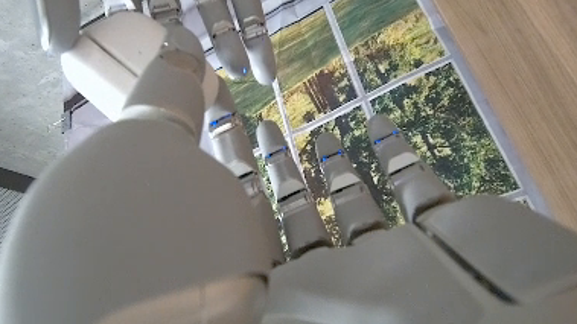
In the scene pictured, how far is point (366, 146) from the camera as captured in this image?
512 millimetres

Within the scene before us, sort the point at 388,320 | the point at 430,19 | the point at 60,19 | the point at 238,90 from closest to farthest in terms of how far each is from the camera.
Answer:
the point at 388,320 < the point at 60,19 < the point at 430,19 < the point at 238,90

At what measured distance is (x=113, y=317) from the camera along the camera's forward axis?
0.139 feet

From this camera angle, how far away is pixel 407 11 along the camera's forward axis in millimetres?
552

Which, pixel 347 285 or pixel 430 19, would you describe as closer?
pixel 347 285

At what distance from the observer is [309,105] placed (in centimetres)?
57.0

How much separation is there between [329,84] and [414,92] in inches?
5.27

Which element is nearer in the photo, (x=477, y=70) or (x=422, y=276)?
(x=422, y=276)

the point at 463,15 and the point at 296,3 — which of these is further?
the point at 296,3

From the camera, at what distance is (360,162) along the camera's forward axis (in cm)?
50.8

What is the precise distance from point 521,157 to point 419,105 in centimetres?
13.9

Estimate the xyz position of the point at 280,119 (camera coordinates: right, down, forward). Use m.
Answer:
(-0.014, -0.067, 0.584)

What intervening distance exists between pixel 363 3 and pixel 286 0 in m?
0.150

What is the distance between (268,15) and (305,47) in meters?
0.113

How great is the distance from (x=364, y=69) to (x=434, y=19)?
4.78 inches

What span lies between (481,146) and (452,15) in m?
0.168

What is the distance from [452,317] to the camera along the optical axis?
56mm

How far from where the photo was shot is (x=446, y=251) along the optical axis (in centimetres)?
6.7

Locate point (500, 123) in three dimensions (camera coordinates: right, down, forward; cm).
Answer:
(27.2, -4.5, 44.9)

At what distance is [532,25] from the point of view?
31.2 centimetres

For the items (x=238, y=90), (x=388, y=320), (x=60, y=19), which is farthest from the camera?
(x=238, y=90)

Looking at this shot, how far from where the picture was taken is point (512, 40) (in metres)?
0.349

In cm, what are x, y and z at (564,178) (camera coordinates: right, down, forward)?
(27.4, 1.6, 34.8)
